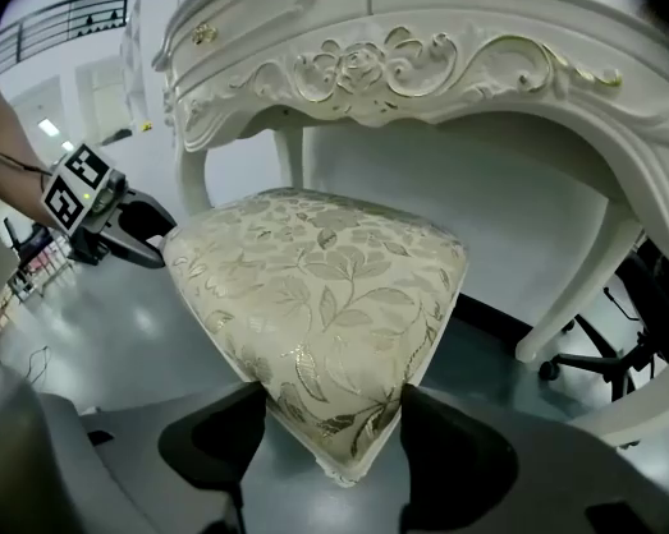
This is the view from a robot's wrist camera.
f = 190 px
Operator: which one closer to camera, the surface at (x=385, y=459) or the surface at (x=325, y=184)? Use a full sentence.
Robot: Checking the surface at (x=385, y=459) against the surface at (x=325, y=184), the one with less depth is the surface at (x=385, y=459).
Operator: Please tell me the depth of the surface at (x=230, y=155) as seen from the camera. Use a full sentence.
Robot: In camera coordinates, the surface at (x=230, y=155) has a depth of 97.6 cm.
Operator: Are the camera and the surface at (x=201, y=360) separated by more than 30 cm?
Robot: Yes.
